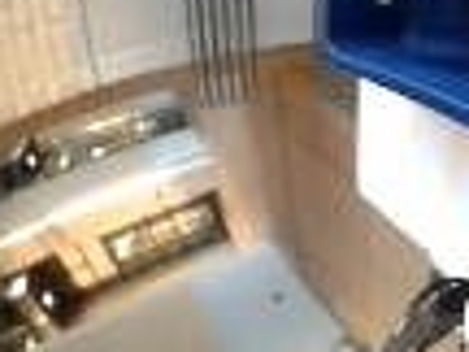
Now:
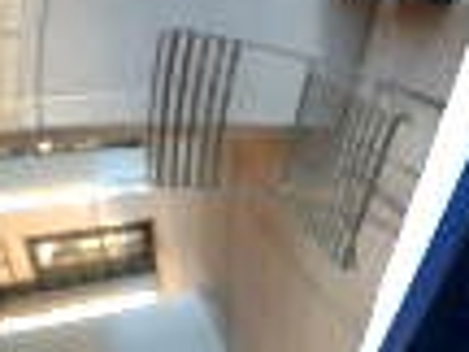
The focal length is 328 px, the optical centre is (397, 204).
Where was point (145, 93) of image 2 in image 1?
[183, 34]
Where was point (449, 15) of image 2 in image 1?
out of view
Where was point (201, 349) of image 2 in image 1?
[281, 287]
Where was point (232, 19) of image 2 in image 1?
out of view
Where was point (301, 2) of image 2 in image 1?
out of view
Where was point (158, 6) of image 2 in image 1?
out of view
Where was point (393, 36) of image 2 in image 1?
out of view
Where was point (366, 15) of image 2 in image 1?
out of view
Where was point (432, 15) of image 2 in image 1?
out of view
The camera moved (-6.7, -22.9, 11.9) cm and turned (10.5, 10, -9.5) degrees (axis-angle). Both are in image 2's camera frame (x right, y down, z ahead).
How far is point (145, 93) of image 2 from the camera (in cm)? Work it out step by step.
Match in image 1: (183, 34)
Lens distortion: too large to triangulate
Depth ~ 85.1 cm
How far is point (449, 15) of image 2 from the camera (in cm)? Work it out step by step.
Match in image 1: out of view, so can't triangulate
Depth ~ 107.5 cm
